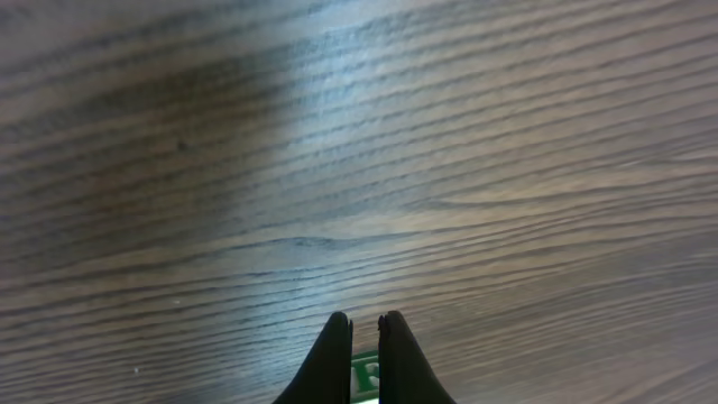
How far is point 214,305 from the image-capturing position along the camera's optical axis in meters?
0.160

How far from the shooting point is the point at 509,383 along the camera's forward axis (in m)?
0.223

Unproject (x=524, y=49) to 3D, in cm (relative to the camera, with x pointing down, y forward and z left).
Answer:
(-6.8, 16.1, -7.3)

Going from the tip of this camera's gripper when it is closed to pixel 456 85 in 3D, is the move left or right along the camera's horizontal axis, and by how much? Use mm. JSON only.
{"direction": "right", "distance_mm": 42}

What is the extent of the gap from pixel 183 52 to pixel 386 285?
5.16 inches

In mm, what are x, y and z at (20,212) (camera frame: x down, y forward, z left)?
(3, 131, 124)

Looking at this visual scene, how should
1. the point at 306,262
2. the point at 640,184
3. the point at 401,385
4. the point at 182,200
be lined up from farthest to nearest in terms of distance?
the point at 640,184 > the point at 306,262 > the point at 182,200 > the point at 401,385

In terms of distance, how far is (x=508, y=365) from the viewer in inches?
8.60

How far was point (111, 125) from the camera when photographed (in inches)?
5.12

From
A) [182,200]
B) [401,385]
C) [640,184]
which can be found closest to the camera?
[401,385]

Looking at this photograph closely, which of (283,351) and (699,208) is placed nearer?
(283,351)

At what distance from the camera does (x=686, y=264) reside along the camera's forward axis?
0.760ft

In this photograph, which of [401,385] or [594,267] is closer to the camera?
[401,385]

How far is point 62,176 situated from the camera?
0.430ft

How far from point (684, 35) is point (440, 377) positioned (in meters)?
0.218

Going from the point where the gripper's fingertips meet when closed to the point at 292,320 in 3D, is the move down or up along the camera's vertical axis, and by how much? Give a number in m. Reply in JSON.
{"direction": "down", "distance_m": 0.022}

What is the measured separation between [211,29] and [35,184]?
0.084 m

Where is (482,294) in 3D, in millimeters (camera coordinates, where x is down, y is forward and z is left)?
(49, 196, -66)

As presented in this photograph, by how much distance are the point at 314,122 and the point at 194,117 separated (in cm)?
4.5

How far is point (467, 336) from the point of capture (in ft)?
0.665

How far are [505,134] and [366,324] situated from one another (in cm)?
11.5

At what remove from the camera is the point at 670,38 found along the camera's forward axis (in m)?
0.178

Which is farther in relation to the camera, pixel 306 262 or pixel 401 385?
pixel 306 262

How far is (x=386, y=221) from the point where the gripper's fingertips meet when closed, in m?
0.079

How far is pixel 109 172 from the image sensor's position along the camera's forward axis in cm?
13.4

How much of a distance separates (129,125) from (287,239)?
74mm

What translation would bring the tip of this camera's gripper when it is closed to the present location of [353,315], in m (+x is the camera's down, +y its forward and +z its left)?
(0.022, 0.085, 0.003)
